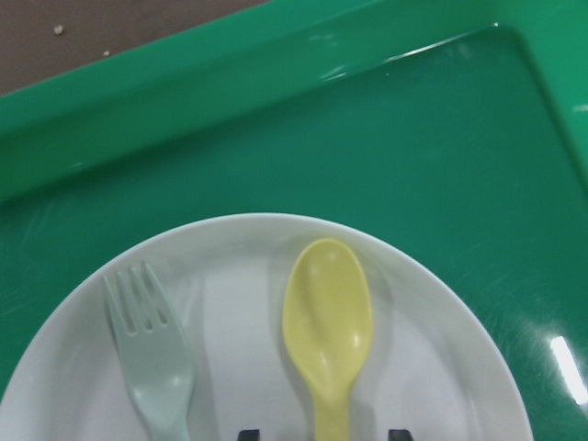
Q1. Guess how far pixel (x=294, y=339) is from the lens. Answer in centimeters. Roughly is fine.
A1. 16 cm.

Q2. Guess how far pixel (x=354, y=380) is from the lens. Answer in centimeters. Roughly is fine.
A2. 16 cm.

Q3. Guess how far pixel (x=258, y=383) is from the lens. Answer in centimeters. Roughly is fine.
A3. 16 cm.

Q4. Guess how far pixel (x=19, y=348) is from the lens. Answer in centimeters. Roughly is fine.
A4. 17 cm.

